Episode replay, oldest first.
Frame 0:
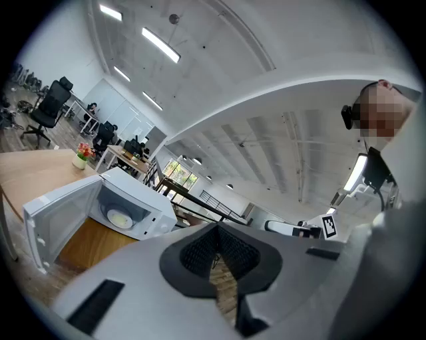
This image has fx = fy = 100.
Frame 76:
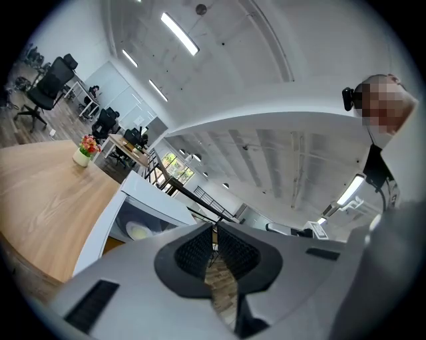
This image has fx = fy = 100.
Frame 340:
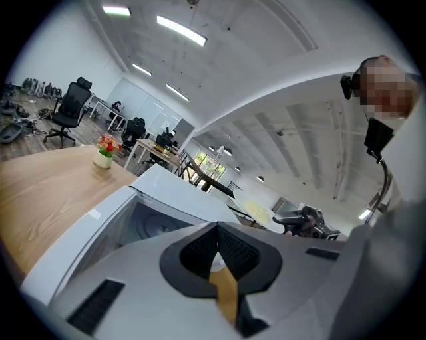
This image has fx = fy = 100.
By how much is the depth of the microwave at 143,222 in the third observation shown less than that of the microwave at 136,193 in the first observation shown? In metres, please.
0.11 m
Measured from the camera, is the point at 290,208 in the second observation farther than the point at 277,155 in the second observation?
yes
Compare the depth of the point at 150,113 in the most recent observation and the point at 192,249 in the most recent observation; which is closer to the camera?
the point at 192,249 in the most recent observation
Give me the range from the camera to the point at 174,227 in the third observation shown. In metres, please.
about 0.42 m
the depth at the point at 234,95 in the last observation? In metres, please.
about 2.67 m
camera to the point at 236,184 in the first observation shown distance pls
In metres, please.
about 6.57 m
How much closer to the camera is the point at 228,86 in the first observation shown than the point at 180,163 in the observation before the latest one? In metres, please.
4.17 m
